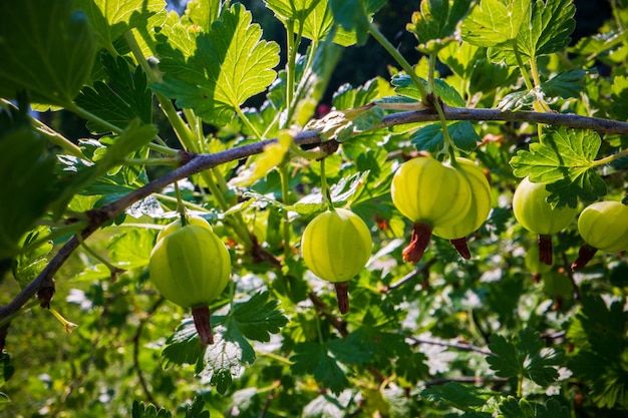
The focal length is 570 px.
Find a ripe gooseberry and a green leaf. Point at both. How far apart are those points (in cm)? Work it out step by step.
Ripe gooseberry: pixel (191, 271), depth ~ 12.4 cm
Green leaf: pixel (107, 159), depth ~ 10.7 cm
Difference in the image plane ~ 2.6 cm
Depth difference = 12.4 - 10.7 = 1.7 cm
Distance = sqrt(difference in the image plane**2 + depth difference**2) = sqrt(2.6**2 + 1.7**2) = 3.1 cm
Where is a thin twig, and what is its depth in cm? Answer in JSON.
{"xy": [451, 345], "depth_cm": 23.8}
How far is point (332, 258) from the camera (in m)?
0.131
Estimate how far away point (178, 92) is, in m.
0.155
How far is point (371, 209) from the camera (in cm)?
18.6
